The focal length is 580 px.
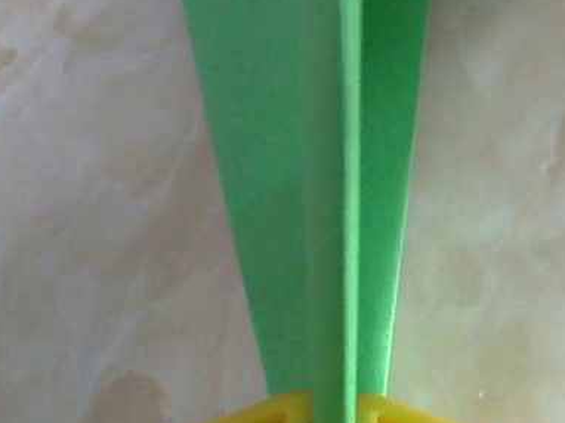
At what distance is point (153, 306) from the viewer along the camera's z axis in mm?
128

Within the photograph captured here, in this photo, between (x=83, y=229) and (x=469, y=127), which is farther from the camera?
(x=83, y=229)

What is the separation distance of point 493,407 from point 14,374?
10.4 cm

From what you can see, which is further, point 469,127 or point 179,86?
point 179,86

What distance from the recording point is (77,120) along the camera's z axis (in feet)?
0.484

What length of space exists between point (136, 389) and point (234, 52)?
7.6cm

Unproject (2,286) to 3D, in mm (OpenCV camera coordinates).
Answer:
(-66, 18, 142)

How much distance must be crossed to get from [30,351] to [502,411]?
0.334 feet

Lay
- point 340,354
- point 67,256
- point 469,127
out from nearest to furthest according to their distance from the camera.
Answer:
point 340,354 → point 469,127 → point 67,256

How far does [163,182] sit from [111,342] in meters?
0.037

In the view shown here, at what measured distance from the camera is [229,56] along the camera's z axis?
0.132 m

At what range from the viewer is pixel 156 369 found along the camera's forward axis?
0.125m

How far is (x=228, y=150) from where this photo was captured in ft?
0.423

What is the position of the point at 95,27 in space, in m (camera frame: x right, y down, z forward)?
(-0.048, -0.048, 0.153)

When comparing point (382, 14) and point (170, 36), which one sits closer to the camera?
point (382, 14)

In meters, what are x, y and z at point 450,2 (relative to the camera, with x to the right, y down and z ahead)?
(0.037, -0.046, 0.125)

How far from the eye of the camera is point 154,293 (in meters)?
0.129

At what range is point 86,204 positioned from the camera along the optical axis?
0.140m

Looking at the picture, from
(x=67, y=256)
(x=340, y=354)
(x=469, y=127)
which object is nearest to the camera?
(x=340, y=354)

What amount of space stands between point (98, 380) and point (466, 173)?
8.9cm

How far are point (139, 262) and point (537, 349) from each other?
8.5 cm

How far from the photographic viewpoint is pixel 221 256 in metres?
0.126

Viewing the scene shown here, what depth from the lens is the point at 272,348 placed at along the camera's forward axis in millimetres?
114
